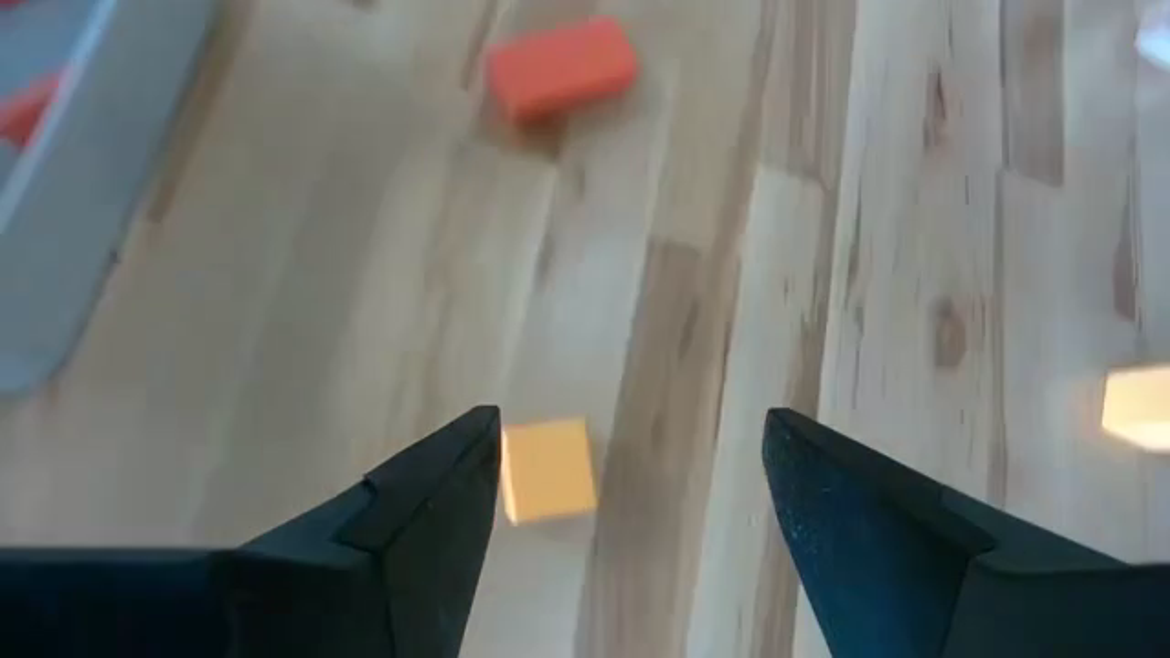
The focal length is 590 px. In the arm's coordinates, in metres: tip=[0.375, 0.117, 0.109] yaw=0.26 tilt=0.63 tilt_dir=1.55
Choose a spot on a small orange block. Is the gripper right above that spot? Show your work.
Small orange block: at (547, 468)
Going straight down, the gripper lands at: (566, 460)
Error right in the picture ~ -0.007 m
Error up in the picture ~ -0.003 m
Picture right, in the arm's axes = (cos(yaw), sin(yaw)) = (cos(0.26), sin(0.26)) = (0.966, 0.257)
Picture up, in the arm's axes = (-sin(yaw), cos(yaw)) = (-0.257, 0.966)
Move = error right * picture right + error up * picture up = -0.007 * (0.966, 0.257) + (-0.003) * (-0.257, 0.966) = (-0.006, -0.005) m
Goal = tip + move = (0.375, 0.117) + (-0.006, -0.005) = (0.369, 0.112) m
Distance to move = sqrt((-0.006)**2 + (-0.005)**2) = 0.008 m
Lined up (within 0.02 m)? 0.008 < 0.02, so yes
